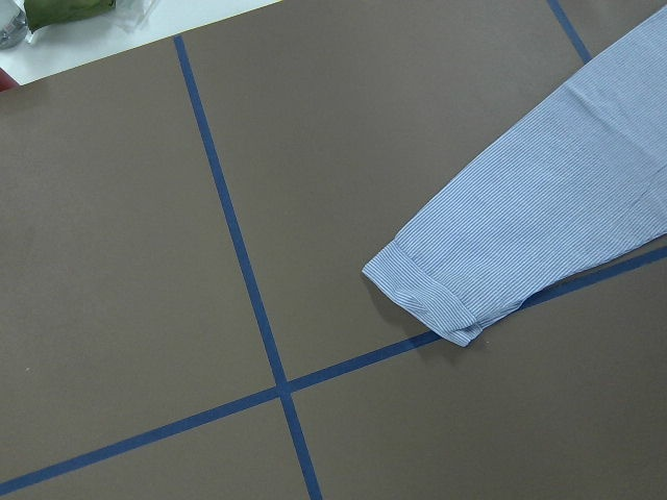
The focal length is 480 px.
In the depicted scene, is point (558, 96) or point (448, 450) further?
point (558, 96)

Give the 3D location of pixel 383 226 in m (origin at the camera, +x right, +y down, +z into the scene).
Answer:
(0.047, -0.025, 0.468)

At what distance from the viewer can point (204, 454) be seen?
41.8 centimetres

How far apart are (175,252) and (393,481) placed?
0.286m

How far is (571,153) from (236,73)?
1.162ft

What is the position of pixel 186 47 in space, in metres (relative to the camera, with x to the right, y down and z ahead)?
(-0.162, -0.225, 0.530)

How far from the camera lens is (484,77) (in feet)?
1.654

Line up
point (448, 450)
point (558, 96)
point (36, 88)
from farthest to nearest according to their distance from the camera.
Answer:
point (36, 88) → point (558, 96) → point (448, 450)

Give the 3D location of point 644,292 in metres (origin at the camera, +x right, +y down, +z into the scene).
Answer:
(0.282, 0.036, 0.439)

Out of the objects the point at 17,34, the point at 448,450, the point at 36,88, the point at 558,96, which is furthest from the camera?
the point at 17,34

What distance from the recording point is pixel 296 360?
43.6cm

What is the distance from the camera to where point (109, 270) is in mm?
467

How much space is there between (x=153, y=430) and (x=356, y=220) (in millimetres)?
264

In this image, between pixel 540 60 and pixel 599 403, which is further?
pixel 540 60

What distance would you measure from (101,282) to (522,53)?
1.594 ft

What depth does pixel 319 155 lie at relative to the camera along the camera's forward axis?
489 mm

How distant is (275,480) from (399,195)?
0.282 metres

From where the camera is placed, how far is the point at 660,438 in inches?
15.98

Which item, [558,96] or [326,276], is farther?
[558,96]

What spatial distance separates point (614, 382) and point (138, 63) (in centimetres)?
56.8

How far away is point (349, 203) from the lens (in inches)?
18.68

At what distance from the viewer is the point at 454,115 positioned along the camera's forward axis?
0.494 m

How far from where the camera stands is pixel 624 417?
41.2cm
